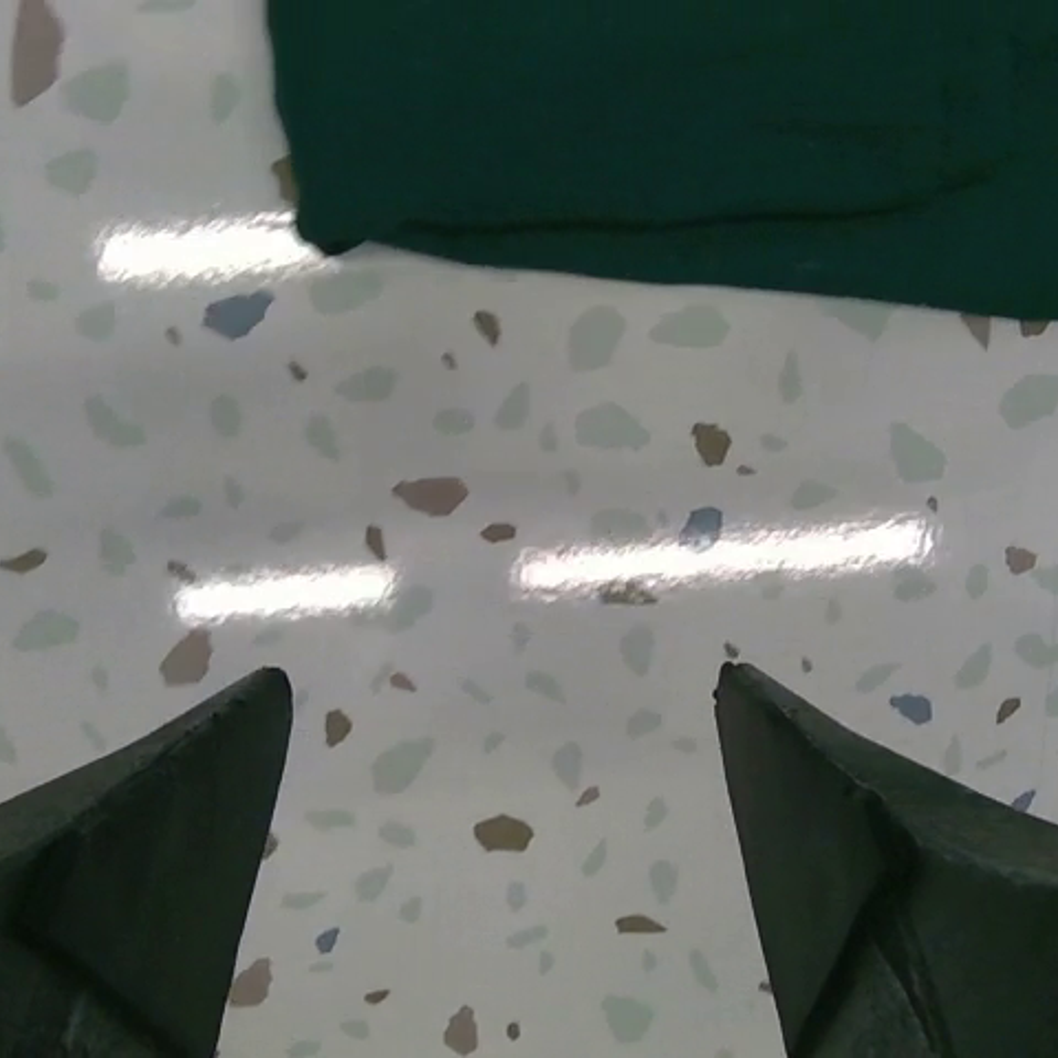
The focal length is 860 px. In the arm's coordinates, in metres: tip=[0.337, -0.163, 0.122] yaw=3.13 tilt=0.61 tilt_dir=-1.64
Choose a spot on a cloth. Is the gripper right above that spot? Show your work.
Cloth: pixel (1030, 159)
Where the gripper would land: (503, 532)
Error right in the image ≈ 0.133 m
Error up in the image ≈ 0.103 m
Image right, in the arm's axes = (cos(yaw), sin(yaw)) = (cos(3.13), sin(3.13)) = (-1.000, 0.012)
Image up, in the arm's axes = (-sin(yaw), cos(yaw)) = (-0.012, -1.000)
Move = error right · image right + error up · image up = 0.133 · (-1.000, 0.012) + 0.103 · (-0.012, -1.000) = (-0.134, -0.101) m
Goal = tip + move = (0.337, -0.163) + (-0.134, -0.101) = (0.203, -0.264) m
Length of the move = √((-0.134)² + (-0.101)²) = 0.168 m
Lined up (within 0.02 m)? 0.168 ≥ 0.02, so no
